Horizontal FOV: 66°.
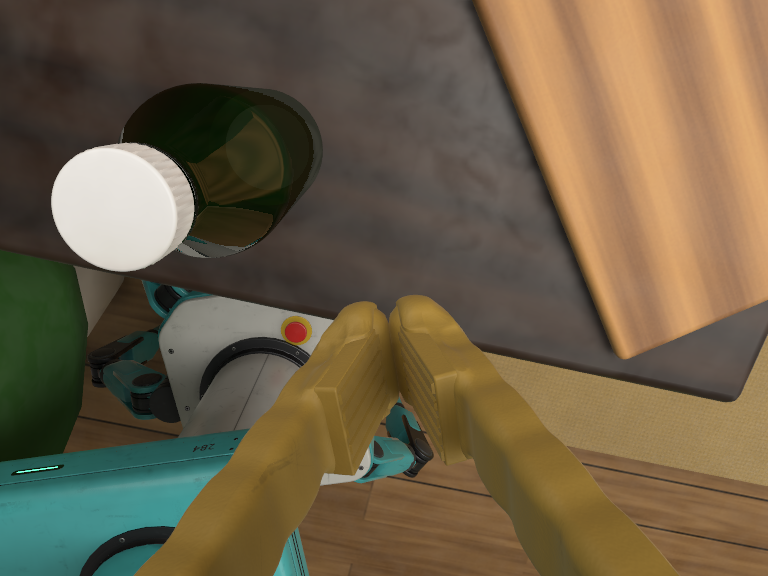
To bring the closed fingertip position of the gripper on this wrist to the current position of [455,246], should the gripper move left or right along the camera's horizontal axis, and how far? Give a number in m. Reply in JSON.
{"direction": "right", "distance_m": 0.044}

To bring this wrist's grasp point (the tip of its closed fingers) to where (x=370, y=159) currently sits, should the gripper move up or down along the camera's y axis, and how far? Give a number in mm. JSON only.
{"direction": "up", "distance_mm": 98}

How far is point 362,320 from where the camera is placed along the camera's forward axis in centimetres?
15.8

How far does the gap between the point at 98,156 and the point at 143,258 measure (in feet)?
0.094

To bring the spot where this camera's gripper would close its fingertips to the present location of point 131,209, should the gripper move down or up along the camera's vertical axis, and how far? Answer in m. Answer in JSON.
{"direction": "up", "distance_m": 0.038}

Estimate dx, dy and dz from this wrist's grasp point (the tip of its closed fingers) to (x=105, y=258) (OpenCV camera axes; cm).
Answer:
(-8.0, -2.5, -1.3)

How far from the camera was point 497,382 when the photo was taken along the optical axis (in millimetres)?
131

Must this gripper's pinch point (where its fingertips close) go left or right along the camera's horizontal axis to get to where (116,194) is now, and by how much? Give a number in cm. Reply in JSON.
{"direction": "left", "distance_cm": 7.4}

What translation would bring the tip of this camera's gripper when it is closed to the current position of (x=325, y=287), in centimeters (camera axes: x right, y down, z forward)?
(-4.2, -1.8, 22.0)

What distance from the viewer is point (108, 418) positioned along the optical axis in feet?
4.656

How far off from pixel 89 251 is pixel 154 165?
0.100 ft

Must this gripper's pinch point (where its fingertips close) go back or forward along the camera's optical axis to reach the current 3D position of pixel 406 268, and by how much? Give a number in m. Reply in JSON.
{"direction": "forward", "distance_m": 0.216}

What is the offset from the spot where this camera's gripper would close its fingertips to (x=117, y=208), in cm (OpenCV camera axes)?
(-7.4, -3.8, -1.7)

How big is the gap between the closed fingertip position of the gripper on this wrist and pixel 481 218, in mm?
223

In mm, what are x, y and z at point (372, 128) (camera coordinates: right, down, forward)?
(-7, -98, 365)

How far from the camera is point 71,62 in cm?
35.3

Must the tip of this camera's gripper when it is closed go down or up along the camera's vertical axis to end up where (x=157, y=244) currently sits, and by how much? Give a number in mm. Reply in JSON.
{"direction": "up", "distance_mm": 29}

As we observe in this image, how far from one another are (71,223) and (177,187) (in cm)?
3.0

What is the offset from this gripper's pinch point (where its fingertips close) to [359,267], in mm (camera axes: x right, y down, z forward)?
(-19, -31, 216)

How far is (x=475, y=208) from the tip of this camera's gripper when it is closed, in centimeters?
22.2
